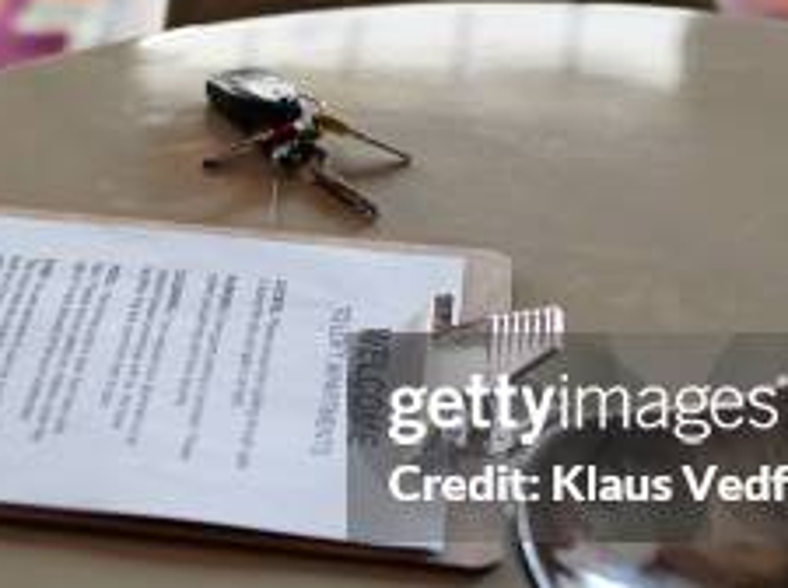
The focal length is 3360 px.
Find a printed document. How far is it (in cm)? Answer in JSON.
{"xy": [68, 362], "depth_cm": 129.7}
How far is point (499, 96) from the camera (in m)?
1.456
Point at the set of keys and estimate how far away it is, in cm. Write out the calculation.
Position in the image: (288, 134)
Opposite edges: (208, 78), (376, 204)
Span in pixels = √((376 − 208)² + (204 − 78)²) = 210 px
Physical span ≈ 8.9 cm
Distance from the camera = focal length × physical span / span in pixels = 3360 × 8.9 / 210 = 142.4 cm
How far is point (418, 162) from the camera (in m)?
1.408
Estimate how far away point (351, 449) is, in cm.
125.4
